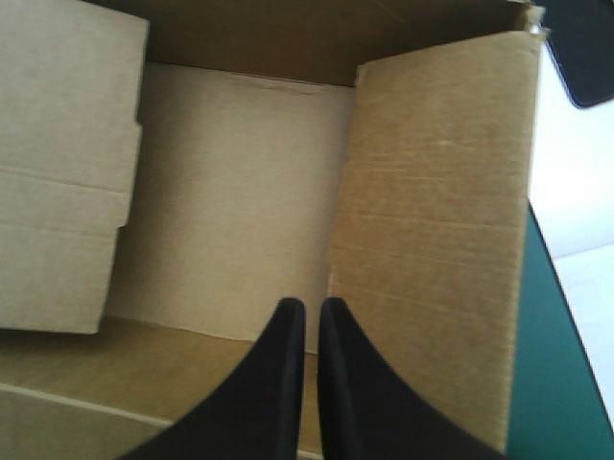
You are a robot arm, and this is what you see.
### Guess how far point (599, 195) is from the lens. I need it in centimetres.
42.4

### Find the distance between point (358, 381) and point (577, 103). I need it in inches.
18.2

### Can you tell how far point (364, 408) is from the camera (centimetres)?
7.3

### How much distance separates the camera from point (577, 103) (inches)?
17.7

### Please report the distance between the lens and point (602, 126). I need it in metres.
0.437

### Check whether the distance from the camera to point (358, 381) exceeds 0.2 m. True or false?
false

